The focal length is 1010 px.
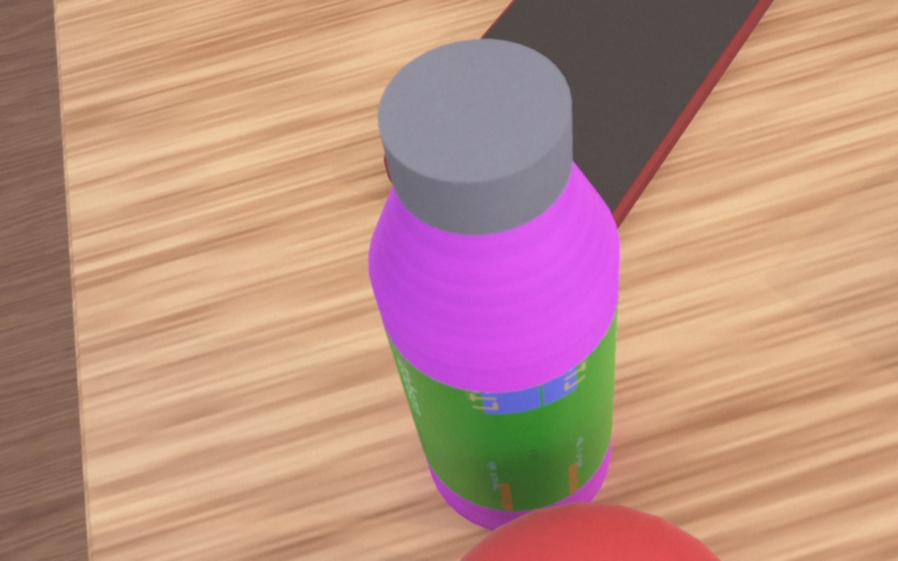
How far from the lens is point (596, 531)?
0.18 m

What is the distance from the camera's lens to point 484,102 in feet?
0.51

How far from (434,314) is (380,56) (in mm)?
190

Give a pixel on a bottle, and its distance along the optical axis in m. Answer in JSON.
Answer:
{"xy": [497, 280], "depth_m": 0.165}

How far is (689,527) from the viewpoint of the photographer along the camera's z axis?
24.1cm

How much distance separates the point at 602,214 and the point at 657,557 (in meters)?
0.06

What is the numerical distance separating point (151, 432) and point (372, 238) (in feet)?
0.38

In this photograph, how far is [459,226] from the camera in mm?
157

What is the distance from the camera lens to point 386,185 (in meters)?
0.31

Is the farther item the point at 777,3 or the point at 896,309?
the point at 777,3

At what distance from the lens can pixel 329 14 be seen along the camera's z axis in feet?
1.17

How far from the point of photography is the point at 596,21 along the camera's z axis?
0.33m

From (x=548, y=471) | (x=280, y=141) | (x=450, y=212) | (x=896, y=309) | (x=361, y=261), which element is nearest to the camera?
(x=450, y=212)

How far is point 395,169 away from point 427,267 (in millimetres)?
20

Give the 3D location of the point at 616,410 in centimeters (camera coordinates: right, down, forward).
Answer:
(4.3, 3.3, 26.0)

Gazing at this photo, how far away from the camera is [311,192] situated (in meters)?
0.31

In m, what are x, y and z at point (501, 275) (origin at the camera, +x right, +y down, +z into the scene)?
(0.008, -0.001, 0.165)
